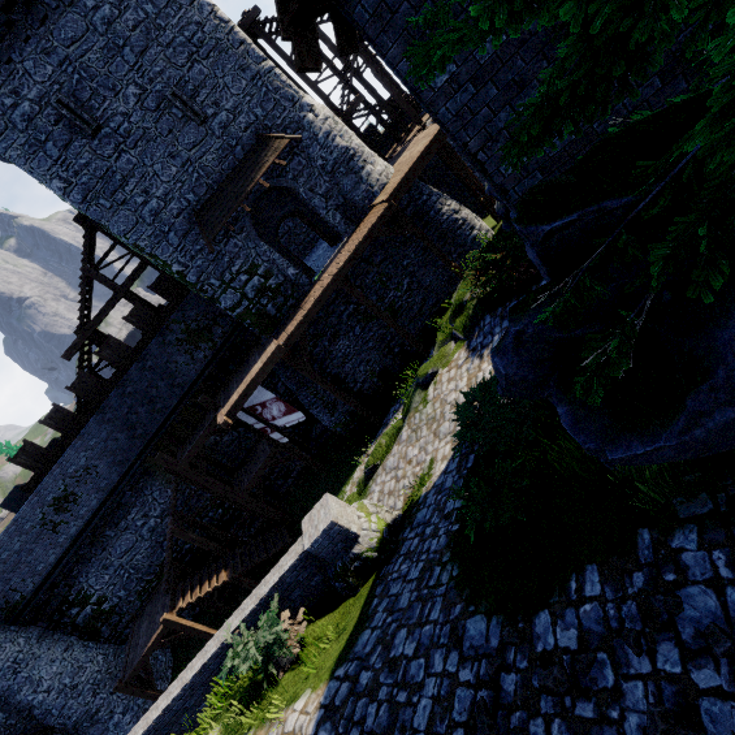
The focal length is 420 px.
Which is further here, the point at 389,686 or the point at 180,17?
the point at 180,17

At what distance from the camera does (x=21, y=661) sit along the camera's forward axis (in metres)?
18.9

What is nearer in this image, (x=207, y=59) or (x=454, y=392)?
(x=454, y=392)

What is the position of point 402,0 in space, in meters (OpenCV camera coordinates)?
(0.42, -4.25, 4.74)

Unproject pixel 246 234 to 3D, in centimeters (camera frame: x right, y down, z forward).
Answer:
(-539, -598, 1891)

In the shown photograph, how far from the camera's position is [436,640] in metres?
6.07

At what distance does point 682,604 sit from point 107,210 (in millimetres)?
20765

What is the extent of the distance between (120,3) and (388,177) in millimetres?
11897

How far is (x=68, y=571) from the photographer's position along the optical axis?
827 inches

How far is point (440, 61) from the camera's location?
9.14ft

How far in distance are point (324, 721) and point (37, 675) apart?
20.0 meters

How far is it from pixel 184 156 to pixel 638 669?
67.7ft

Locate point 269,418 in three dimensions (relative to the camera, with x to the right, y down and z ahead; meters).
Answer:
(-4.18, 2.19, 18.32)

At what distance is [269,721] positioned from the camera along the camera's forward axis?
7366 mm

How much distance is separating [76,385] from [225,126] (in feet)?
45.1

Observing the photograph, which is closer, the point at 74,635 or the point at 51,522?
the point at 51,522

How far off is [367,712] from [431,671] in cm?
124

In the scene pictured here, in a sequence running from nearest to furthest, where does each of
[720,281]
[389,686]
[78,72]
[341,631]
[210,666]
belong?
[720,281]
[389,686]
[341,631]
[210,666]
[78,72]

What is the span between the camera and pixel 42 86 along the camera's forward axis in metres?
15.8

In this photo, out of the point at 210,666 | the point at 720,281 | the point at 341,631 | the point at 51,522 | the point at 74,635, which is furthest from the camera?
the point at 74,635

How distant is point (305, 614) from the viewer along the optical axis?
10226mm

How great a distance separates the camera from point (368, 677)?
6574mm

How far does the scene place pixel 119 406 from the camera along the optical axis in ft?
66.5
